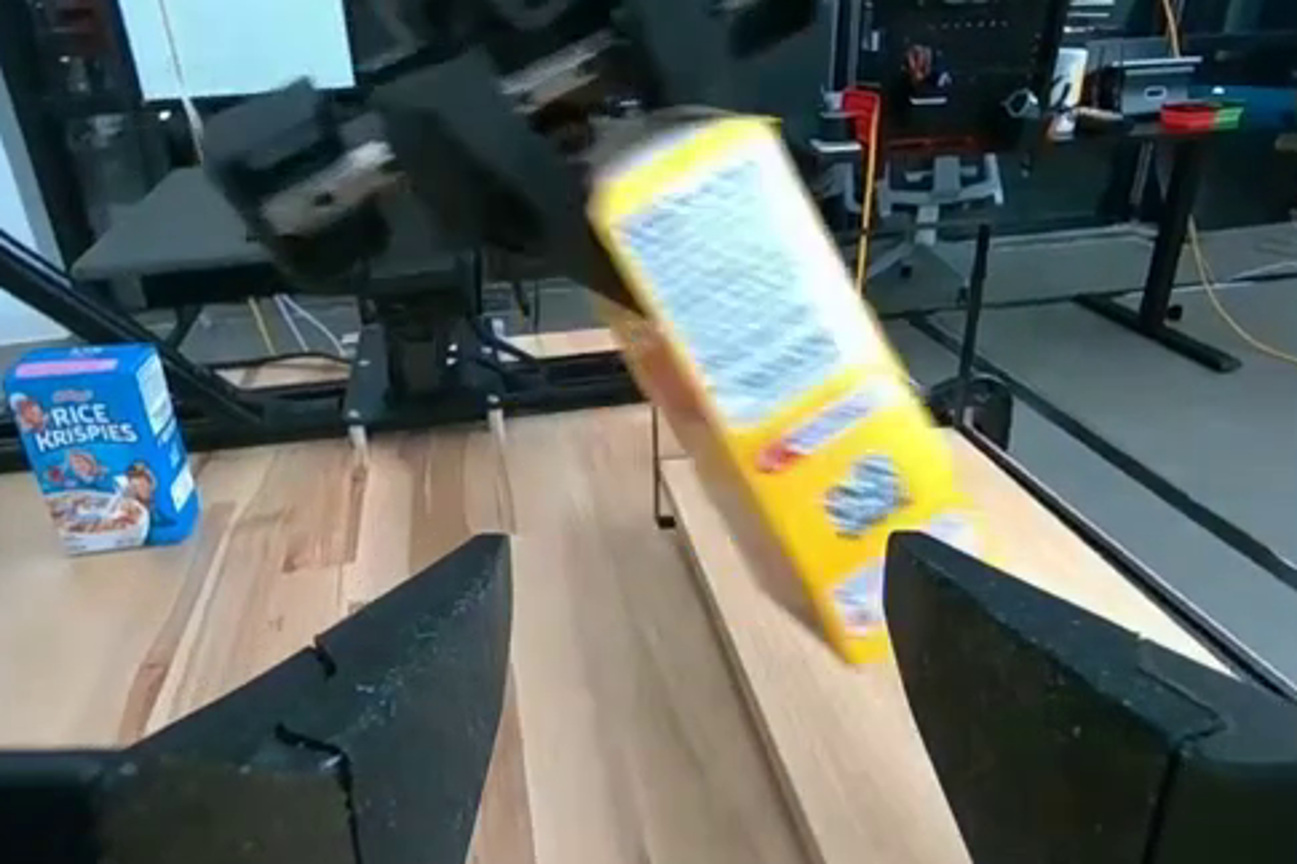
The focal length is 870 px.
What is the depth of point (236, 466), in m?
0.649
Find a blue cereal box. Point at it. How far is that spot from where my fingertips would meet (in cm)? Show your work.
Where the fingertips would meet: at (709, 566), depth ≈ 10.9 cm
Blue cereal box: at (84, 391), depth ≈ 50.3 cm
Forward = object depth - fingertip depth = 50.3 - 10.9 = 39.4 cm
Right of the fingertips ≈ -32.6 cm
Down from the fingertips ≈ -3.4 cm
Distance = √(forward² + right² + down²) = √(39.4² + (-32.6)² + (-3.4)²) = 51.3 cm
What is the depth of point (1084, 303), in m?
3.621
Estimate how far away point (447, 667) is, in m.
0.078
